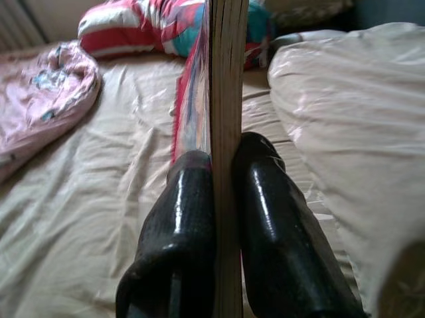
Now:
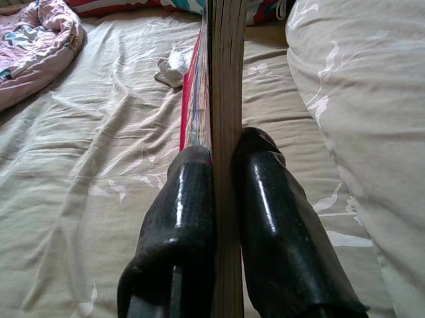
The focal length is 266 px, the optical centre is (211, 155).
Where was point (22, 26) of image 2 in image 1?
[44, 72]
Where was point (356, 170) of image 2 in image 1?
[320, 173]
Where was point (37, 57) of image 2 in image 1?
[72, 100]
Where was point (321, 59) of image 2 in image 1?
[295, 101]
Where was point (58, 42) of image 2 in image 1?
[86, 86]
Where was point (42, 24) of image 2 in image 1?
[62, 69]
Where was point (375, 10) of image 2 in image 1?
[327, 69]
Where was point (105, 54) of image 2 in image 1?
[124, 94]
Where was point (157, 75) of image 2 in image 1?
[171, 112]
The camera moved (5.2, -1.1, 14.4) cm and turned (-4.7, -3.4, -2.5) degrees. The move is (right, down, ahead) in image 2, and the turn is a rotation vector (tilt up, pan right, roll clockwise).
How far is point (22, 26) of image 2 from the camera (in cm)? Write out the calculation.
In image 1: (44, 72)
Lens distortion: small
With the camera's turn undone = (44, 72) rotated by (4.7, 3.4, 2.5) degrees = (65, 44)
Shift in x = 65 - 22 = 43 px
Pixels from centre = 65 - 211 = -146 px
Depth = (focal length · move right - pixels from centre · move ahead) / shift = (266 · 5.2 - (-146) · 14.4) / 43 = (1383.2 - (-2102.4)) / 43 = 3485.6 / 43 = 81.1 cm
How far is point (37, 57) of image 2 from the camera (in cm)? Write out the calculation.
In image 1: (72, 100)
Lens distortion: small
With the camera's turn undone = (72, 100) rotated by (4.7, 3.4, 2.5) degrees = (92, 73)
Shift in x = 92 - 37 = 55 px
Pixels from centre = 92 - 211 = -119 px
Depth = (focal length · move right - pixels from centre · move ahead) / shift = (266 · 5.2 - (-119) · 14.4) / 55 = (1383.2 - (-1713.6)) / 55 = 3096.8 / 55 = 56.3 cm
